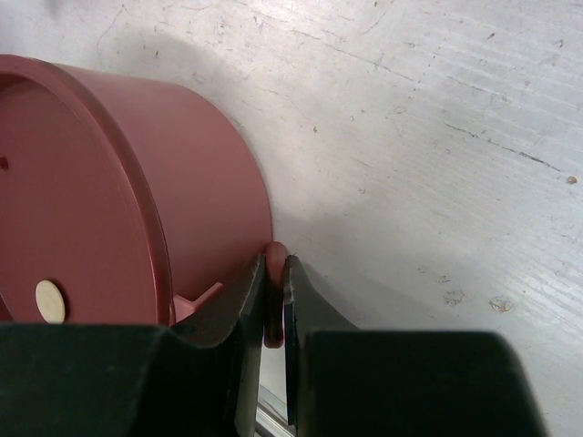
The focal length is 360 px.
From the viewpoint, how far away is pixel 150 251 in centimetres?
10.6

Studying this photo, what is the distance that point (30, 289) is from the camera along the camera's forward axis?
0.162 metres

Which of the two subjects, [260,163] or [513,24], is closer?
[513,24]

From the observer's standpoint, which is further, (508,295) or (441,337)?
(508,295)

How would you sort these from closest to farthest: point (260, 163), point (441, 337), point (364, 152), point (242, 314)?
point (441, 337) → point (242, 314) → point (364, 152) → point (260, 163)

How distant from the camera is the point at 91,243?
132mm

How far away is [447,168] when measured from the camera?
0.416 ft

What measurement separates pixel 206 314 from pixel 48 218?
0.325 ft

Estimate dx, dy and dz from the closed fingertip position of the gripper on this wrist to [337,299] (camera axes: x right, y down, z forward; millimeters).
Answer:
(27, 17, 10)

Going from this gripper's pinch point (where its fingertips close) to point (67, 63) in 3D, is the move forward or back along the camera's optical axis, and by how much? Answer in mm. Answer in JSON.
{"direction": "forward", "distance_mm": 63}

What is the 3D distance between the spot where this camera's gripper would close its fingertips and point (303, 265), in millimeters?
19

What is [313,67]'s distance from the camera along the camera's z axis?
0.466 feet

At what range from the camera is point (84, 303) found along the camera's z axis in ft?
0.470

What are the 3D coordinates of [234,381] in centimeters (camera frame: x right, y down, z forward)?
(-1.2, 3.3, 7.4)

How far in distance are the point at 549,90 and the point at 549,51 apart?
0.011 m

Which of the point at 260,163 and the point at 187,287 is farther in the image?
the point at 260,163

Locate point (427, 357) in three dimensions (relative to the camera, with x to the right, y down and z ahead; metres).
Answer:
(0.013, 0.012, 0.033)

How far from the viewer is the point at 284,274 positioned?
13.1cm

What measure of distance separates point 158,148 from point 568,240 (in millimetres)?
136

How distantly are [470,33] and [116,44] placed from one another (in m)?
0.174

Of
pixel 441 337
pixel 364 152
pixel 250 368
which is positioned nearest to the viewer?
pixel 441 337

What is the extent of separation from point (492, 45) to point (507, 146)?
32 millimetres

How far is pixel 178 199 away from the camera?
0.115 meters

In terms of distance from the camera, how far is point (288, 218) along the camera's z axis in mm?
163

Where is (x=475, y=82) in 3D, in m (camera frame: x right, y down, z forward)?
(0.061, -0.047, 0.117)

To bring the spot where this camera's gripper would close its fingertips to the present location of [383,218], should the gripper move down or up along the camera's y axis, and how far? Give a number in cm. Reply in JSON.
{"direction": "up", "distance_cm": 1.9}

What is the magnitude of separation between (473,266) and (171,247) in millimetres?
106
